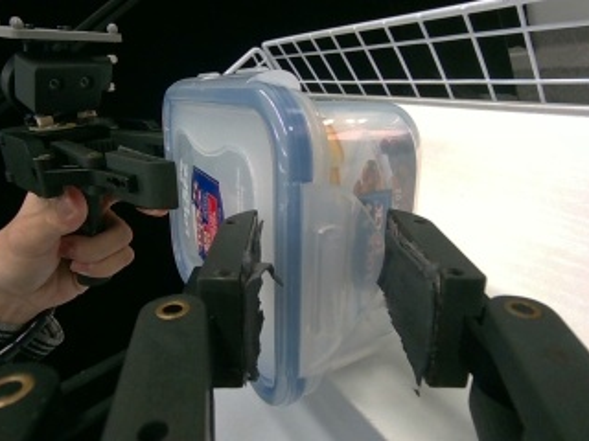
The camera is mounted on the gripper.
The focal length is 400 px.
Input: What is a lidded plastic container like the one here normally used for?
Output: It is normally used for storing food and keeping it fresh.
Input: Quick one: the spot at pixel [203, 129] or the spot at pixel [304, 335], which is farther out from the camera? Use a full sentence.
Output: Depth comparison of the spot at pixel [304, 335] and the spot at pixel [203, 129]: the farther is the spot at pixel [203, 129].
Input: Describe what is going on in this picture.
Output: A black gripper in the foreground has its two jaws on either side of a clear plastic container with a blue-edged lid. On the left, a person's hand is holding another black gripper device near the lid. A white surface and a white wire rack are on the right, and the background is mostly dark.
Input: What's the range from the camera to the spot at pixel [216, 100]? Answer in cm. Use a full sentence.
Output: From the lens, the spot at pixel [216, 100] is about 13.4 cm away.
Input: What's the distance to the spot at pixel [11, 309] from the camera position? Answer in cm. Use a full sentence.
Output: In this image, the depth of the spot at pixel [11, 309] is roughly 26.5 cm.
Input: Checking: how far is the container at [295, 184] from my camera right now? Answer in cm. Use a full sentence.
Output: The container at [295, 184] has a depth from the camera of 8.9 cm.
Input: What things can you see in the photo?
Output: I can see a clear plastic container with a blue-edged lid, black gripper jaws, a hand holding a black device, a white wire rack and a white surface.
